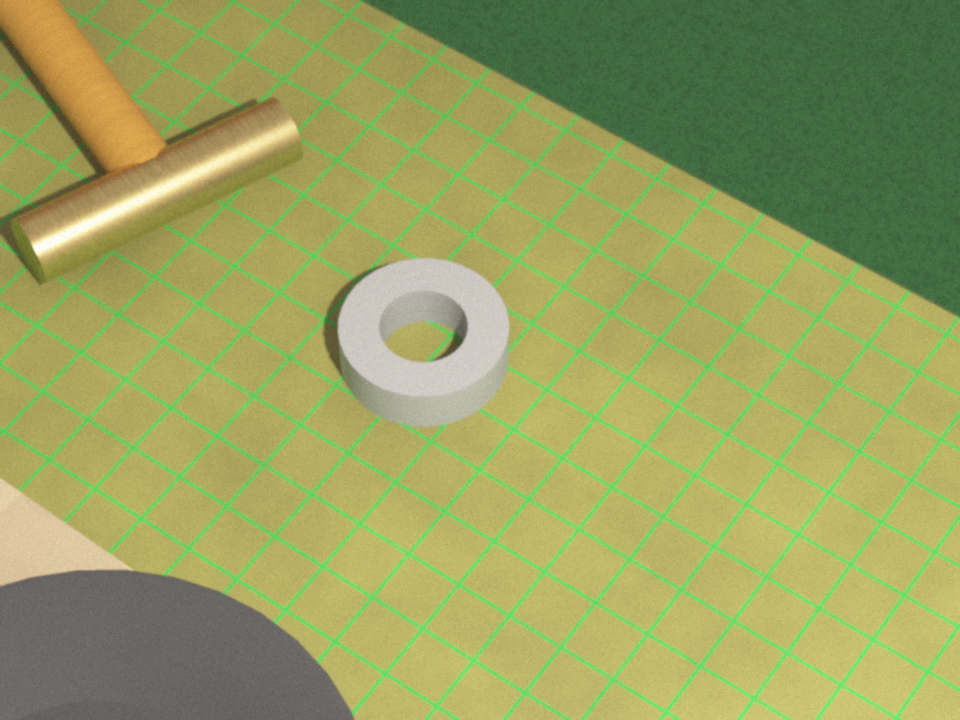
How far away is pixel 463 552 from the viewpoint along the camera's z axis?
88.4 centimetres

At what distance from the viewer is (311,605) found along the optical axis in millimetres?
871

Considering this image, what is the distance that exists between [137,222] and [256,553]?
0.467 feet

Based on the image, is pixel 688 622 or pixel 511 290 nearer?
pixel 688 622

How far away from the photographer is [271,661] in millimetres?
838

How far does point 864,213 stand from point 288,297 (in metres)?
0.88

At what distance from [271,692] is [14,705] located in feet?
0.28

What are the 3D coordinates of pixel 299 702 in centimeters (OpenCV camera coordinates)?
(-5.9, 11.1, 83.1)

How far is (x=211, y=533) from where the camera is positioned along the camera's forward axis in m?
0.89

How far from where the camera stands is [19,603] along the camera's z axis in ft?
2.79

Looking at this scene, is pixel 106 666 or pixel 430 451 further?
pixel 430 451

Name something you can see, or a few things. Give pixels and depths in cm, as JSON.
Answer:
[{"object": "hammer", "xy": [128, 149], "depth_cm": 95.6}]

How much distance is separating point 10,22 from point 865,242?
866 mm

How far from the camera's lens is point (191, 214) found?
970 millimetres

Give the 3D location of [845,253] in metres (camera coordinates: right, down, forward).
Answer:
(0.248, -0.072, 1.735)

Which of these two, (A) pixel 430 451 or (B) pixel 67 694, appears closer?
(B) pixel 67 694

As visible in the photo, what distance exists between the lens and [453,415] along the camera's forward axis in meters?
0.91

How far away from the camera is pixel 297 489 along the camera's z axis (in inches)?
35.37
